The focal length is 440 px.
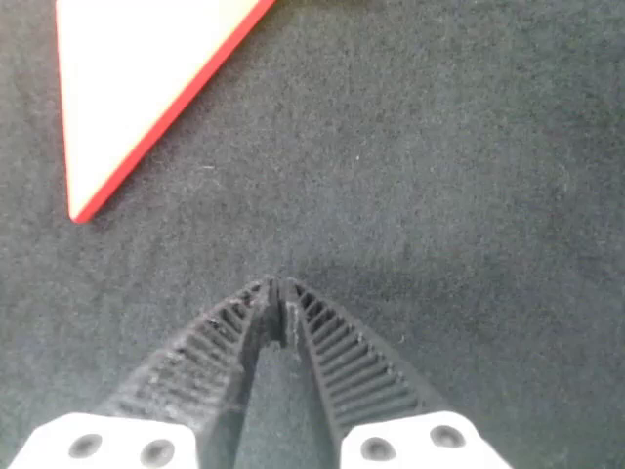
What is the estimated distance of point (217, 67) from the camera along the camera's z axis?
138 mm

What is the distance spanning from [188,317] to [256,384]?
0.029 m

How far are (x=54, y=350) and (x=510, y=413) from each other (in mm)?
138

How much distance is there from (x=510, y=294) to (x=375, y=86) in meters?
0.076

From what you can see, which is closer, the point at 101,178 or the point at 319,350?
the point at 319,350

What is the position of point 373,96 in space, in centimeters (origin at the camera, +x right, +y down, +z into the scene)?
(2.1, -4.1, 13.9)

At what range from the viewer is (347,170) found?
0.138 meters

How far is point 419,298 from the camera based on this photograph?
0.443 ft

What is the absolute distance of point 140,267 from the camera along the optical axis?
136 millimetres

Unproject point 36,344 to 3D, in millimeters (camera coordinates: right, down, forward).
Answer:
(-82, 35, 135)

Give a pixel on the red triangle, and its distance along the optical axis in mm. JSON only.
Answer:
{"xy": [137, 78], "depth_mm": 133}

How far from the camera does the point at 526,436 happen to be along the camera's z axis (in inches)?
5.16

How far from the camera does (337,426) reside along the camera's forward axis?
3.15 inches

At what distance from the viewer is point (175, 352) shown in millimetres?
94

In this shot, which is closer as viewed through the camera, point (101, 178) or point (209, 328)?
point (209, 328)

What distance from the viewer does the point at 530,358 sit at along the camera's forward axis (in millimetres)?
133

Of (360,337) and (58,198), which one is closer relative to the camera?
(360,337)

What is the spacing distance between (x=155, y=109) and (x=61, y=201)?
42mm
